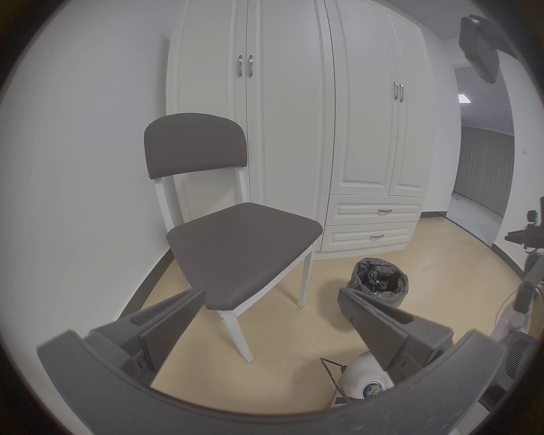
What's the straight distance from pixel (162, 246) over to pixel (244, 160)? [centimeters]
Looks like 76.9 centimetres.
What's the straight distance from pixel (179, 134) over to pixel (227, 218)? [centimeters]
Looks like 32.4 centimetres.
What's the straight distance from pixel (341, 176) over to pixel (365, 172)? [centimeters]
Looks like 14.6 centimetres.
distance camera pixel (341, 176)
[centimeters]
Approximately 68.1 centimetres.
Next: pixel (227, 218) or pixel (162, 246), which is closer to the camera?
Going with pixel (227, 218).
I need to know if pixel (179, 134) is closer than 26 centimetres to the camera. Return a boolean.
False
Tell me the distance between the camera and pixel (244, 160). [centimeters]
It's about 59.3 centimetres away.
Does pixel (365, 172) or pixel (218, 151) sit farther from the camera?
Pixel (365, 172) lies farther out.
